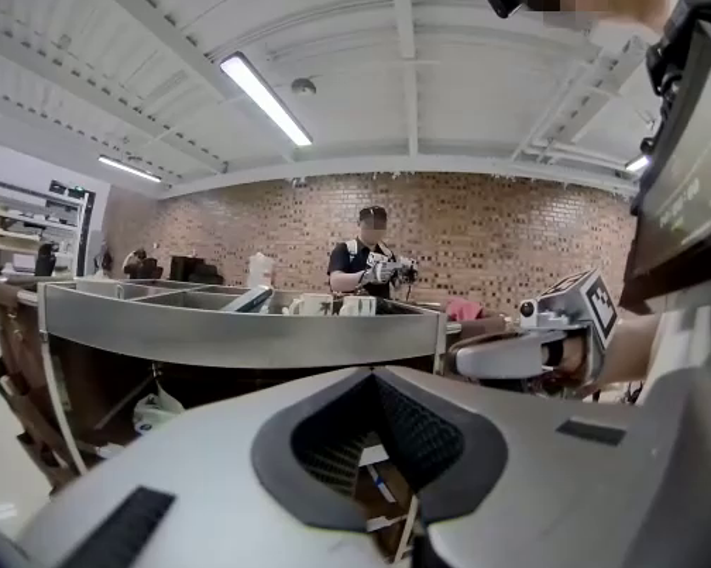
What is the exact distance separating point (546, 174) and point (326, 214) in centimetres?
274.8

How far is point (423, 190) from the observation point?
2231 millimetres

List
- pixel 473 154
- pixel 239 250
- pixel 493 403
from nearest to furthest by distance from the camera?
pixel 493 403, pixel 473 154, pixel 239 250

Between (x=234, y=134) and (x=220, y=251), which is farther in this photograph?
(x=220, y=251)

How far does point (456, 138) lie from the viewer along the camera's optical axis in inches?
78.75

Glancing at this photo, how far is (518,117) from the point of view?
4.653 feet

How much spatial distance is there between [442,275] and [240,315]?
221.3 centimetres

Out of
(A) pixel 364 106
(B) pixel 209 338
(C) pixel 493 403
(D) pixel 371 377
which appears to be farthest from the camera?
(A) pixel 364 106

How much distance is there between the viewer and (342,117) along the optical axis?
1.874 m

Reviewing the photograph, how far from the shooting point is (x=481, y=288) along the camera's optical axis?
2.094 m

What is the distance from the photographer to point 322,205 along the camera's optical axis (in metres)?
2.475

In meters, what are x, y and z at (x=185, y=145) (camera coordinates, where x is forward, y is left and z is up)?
(2.120, 2.375, 1.865)

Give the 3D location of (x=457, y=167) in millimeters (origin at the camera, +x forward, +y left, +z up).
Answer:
(2108, -1193, 1344)

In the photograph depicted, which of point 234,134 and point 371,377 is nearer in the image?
point 371,377

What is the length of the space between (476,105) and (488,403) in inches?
96.06

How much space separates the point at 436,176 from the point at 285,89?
1.853 metres

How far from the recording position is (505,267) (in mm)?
2027

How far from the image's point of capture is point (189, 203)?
300.2 cm

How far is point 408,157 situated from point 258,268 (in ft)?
7.066

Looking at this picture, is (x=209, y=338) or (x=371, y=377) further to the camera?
(x=209, y=338)

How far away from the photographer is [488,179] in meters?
2.055

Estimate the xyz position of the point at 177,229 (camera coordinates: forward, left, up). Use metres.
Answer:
(3.041, 3.167, 0.915)

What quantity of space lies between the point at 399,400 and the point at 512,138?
2949mm
